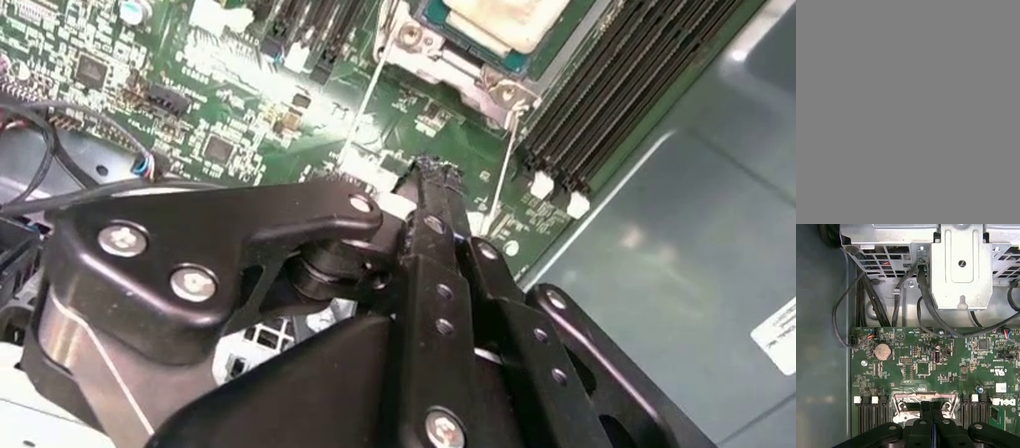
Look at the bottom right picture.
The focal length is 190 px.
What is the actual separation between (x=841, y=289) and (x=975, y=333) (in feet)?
0.528

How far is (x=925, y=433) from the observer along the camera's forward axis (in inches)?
3.71

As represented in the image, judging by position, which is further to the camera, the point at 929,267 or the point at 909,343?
the point at 909,343

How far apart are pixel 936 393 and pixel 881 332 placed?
10.0 cm

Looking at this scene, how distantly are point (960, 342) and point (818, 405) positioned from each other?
163mm

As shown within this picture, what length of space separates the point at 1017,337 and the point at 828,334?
0.214m

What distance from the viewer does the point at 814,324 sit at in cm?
15.8

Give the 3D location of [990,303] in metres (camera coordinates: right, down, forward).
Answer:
(0.107, -0.042, 0.235)

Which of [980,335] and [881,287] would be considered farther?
[881,287]

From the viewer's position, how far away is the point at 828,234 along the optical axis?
0.166 metres

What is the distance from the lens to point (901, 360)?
0.748ft

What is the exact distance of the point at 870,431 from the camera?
3.96 inches

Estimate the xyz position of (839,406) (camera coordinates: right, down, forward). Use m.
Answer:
(-0.075, 0.078, 0.207)

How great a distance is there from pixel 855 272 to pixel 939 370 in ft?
0.525

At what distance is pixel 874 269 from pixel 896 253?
50 mm

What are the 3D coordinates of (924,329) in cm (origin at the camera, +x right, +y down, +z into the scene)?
(1.9, -0.8, 22.1)

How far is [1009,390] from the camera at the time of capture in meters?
0.218

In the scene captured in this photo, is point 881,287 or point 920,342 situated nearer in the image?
point 920,342

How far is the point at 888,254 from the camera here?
17.2 cm

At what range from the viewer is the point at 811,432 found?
0.505ft

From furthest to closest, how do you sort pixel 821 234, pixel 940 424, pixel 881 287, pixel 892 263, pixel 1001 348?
1. pixel 881 287
2. pixel 1001 348
3. pixel 892 263
4. pixel 821 234
5. pixel 940 424

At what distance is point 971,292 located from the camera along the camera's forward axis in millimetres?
143

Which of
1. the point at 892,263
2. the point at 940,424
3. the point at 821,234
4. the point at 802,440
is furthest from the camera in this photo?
the point at 892,263
